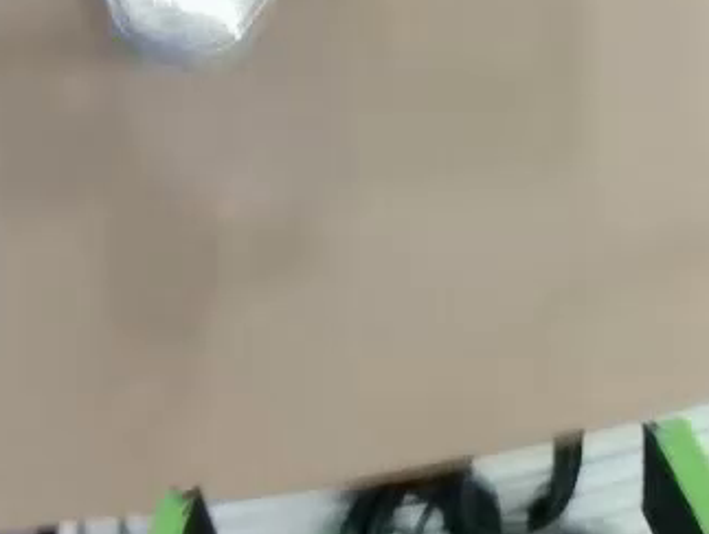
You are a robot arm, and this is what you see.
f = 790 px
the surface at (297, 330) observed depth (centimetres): 39.8
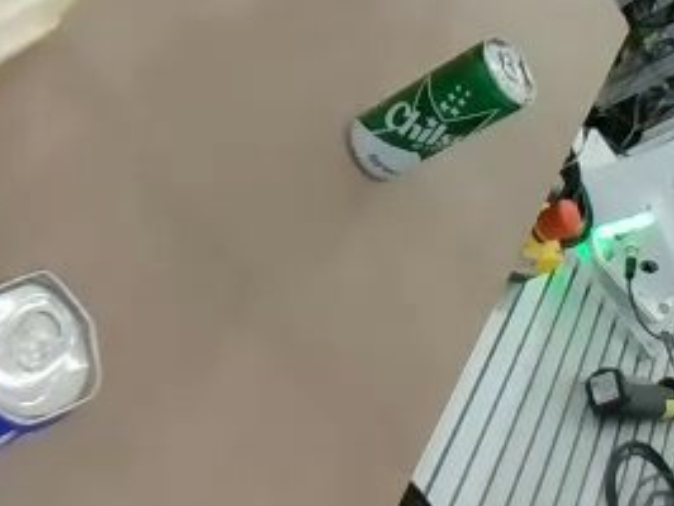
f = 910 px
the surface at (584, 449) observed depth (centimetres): 96.6
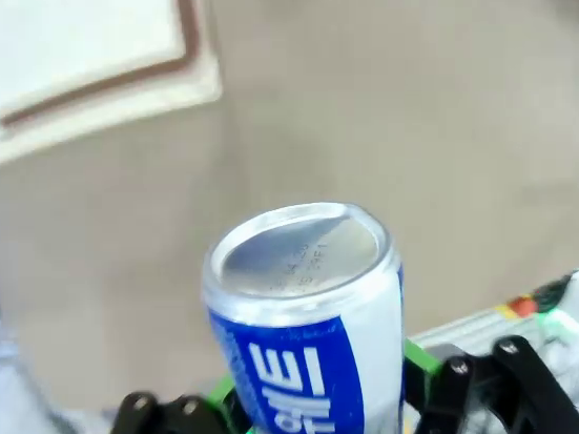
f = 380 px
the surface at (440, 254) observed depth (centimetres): 49.0
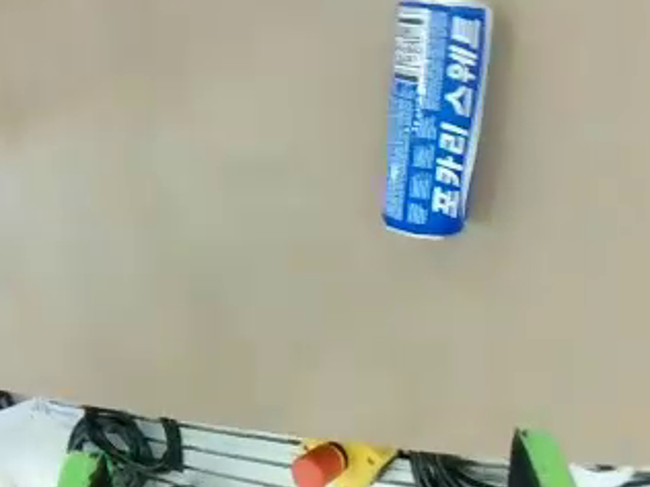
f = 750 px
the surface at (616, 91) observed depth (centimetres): 35.8
